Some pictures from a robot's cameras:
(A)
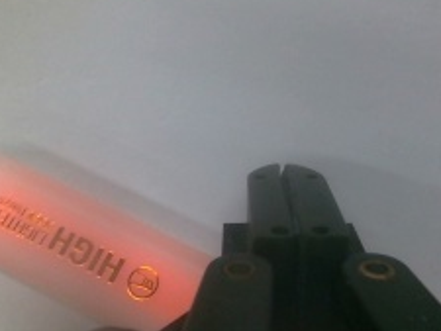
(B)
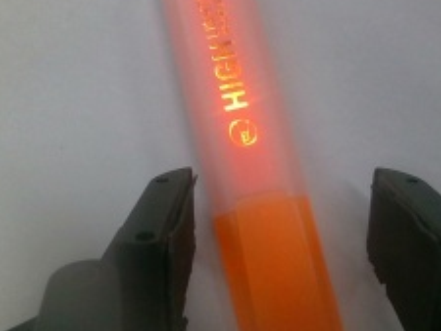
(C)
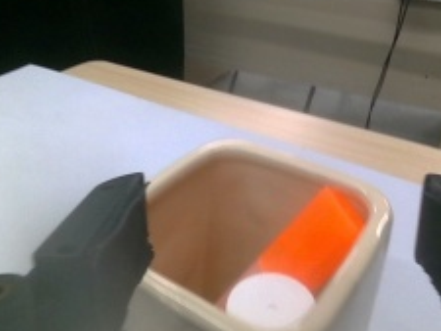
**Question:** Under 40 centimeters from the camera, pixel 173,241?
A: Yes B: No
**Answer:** A

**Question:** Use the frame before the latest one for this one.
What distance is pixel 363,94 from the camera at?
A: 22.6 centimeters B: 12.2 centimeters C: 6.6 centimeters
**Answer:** B

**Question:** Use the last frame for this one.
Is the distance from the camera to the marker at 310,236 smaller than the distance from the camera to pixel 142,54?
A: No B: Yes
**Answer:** B

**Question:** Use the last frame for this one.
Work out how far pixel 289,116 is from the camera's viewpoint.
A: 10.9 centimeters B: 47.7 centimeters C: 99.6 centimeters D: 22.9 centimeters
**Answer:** B

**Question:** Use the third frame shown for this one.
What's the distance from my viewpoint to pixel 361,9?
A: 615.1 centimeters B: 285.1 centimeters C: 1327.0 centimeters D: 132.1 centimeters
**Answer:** D

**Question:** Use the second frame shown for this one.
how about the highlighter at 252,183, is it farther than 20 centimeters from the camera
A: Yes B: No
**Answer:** B

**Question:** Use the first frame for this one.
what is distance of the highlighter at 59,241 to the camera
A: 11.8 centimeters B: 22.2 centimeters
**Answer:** A

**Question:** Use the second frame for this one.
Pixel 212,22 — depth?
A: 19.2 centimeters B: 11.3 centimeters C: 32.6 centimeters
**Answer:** B

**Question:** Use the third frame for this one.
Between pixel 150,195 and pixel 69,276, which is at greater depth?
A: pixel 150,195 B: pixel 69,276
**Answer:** A

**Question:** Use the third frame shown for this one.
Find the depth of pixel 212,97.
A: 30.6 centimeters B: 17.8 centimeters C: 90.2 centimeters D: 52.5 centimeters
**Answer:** D

